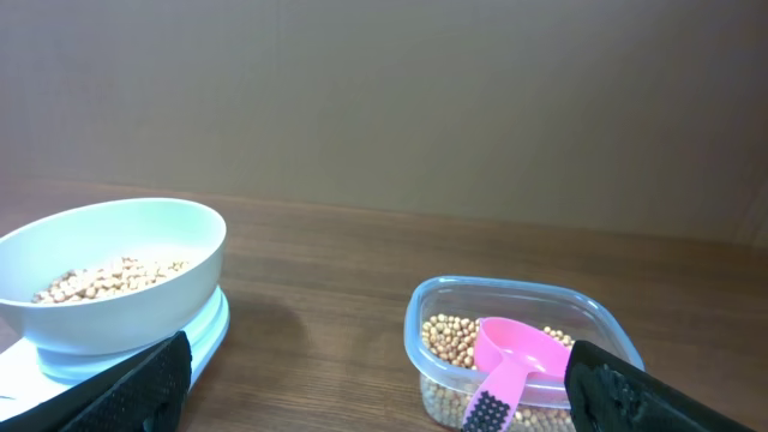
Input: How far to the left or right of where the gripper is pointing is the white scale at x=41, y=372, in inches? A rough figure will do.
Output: 10 to the left
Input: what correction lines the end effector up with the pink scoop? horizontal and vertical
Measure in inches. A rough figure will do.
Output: 3 to the right, 5 down
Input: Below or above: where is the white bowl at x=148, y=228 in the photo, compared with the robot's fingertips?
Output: above
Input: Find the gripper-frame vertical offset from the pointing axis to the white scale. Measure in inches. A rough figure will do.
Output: 6 down
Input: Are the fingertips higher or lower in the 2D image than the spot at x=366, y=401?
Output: higher
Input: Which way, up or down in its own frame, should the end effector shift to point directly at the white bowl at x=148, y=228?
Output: down
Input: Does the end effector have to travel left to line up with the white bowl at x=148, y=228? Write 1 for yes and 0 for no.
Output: 1
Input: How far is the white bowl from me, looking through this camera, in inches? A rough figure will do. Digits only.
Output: 15
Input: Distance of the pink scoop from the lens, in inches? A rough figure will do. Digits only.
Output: 10
